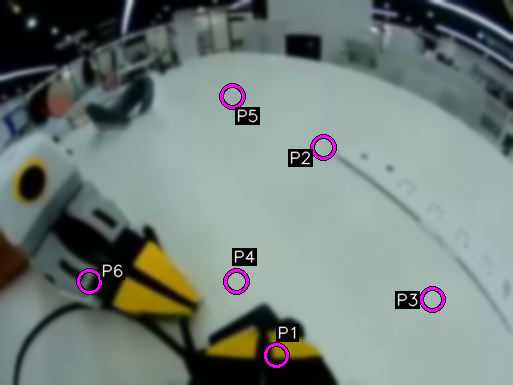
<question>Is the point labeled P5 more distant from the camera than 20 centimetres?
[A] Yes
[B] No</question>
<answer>[A] Yes</answer>
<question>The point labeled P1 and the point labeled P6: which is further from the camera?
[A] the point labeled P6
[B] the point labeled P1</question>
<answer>[A] the point labeled P6</answer>
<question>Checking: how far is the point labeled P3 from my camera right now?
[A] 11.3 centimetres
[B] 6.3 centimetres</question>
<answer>[A] 11.3 centimetres</answer>
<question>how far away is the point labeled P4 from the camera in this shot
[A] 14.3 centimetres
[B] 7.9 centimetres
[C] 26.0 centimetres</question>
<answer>[A] 14.3 centimetres</answer>
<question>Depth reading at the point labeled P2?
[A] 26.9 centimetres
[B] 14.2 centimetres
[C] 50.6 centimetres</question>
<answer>[A] 26.9 centimetres</answer>
